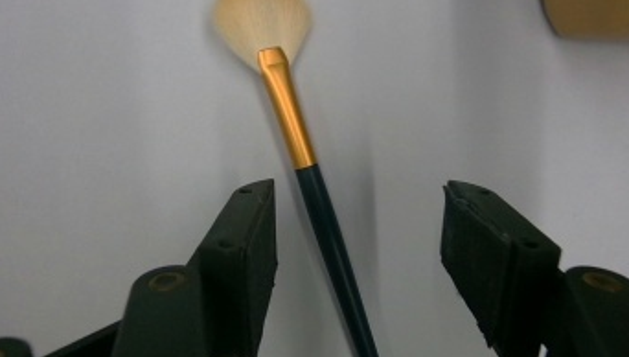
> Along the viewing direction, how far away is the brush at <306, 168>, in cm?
11.9 cm.
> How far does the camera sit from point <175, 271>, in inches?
2.7 in.
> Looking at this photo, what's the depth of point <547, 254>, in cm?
6.7 cm.
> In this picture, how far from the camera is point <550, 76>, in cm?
13.8 cm.
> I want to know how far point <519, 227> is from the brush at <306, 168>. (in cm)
6.2 cm.
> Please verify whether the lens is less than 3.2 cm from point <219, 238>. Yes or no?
No.
